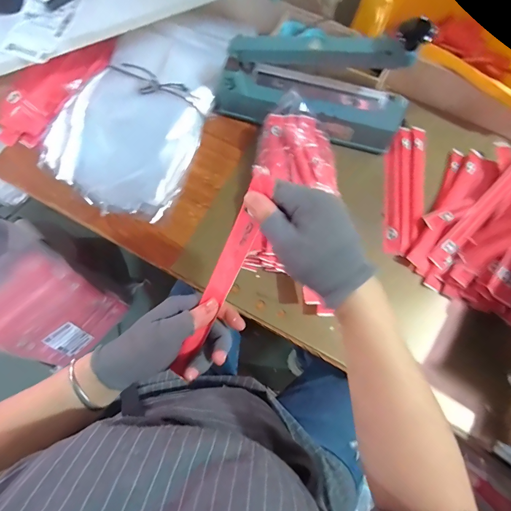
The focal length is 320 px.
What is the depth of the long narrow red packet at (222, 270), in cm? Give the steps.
Edges: (269, 172), (182, 375)
True size ~ 21.7 cm
Apparent size = sqrt((269 - 182)**2 + (375 - 172)**2) = 221 px
Depth = focal length * true size / apparent size = 320 * 21.7 / 221 = 31.4 cm
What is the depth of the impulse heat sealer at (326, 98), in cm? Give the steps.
Edges: (214, 98), (406, 100)
True size ~ 29.7 cm
Apparent size = sqrt((406 - 214)**2 + (100 - 98)**2) = 192 px
Depth = focal length * true size / apparent size = 320 * 29.7 / 192 = 49.5 cm
